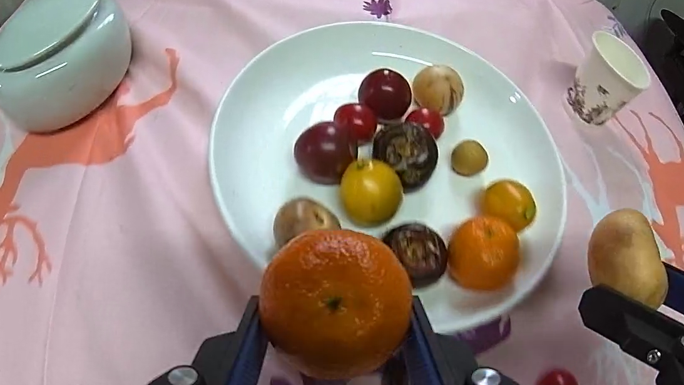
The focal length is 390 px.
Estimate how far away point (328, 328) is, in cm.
9.5
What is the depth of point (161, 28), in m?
0.309
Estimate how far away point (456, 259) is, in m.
0.219
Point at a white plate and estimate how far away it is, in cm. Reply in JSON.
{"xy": [293, 87], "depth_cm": 28.8}
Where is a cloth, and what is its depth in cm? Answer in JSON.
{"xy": [81, 256], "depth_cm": 21.8}
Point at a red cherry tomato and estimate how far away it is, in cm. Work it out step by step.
Pixel: (358, 118)
Edges: (341, 105), (374, 134)
Span in pixels = √((374 - 341)² + (134 - 105)²) = 44 px
Actual span ≈ 3.0 cm
Distance from the camera = focal length · actual span / span in pixels = 390 · 3.0 / 44 = 26.6 cm
